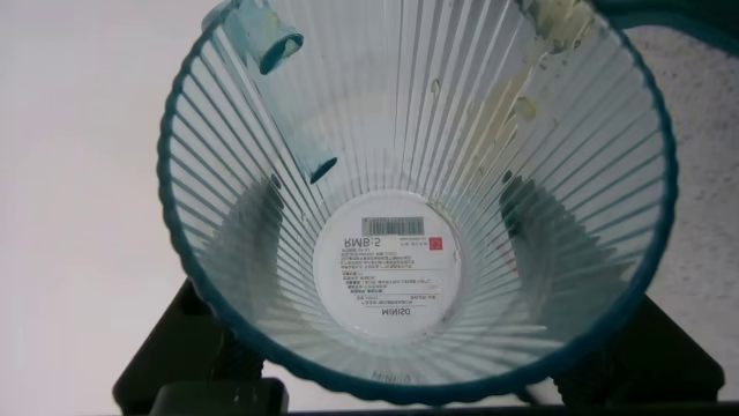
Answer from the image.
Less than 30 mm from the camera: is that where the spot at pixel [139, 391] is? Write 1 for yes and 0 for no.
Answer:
0
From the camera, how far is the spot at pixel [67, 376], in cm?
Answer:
It's 26 cm away.
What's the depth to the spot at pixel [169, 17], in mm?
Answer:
I'd say 230 mm.
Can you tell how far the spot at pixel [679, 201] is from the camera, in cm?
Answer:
Depth: 25 cm.
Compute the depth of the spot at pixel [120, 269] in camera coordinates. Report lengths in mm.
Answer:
Its depth is about 259 mm.
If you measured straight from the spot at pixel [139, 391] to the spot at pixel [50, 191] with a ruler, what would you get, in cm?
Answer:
About 25 cm apart.
